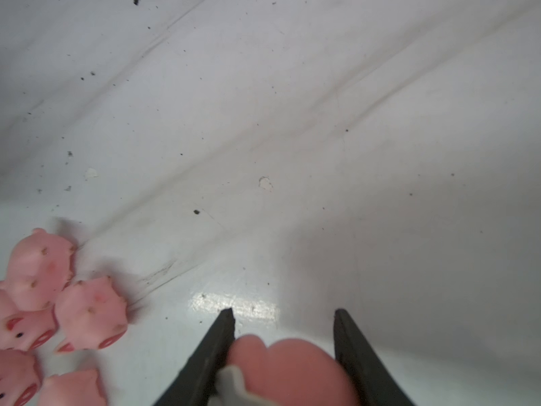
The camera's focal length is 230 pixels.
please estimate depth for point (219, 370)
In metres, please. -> Around 0.075 metres.
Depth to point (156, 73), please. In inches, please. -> Around 6.5 inches.
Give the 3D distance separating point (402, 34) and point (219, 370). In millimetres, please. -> Around 178 millimetres.
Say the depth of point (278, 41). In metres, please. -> Around 0.144 metres.
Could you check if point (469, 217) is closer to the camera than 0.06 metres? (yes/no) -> No.
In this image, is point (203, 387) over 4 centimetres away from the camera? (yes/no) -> Yes.
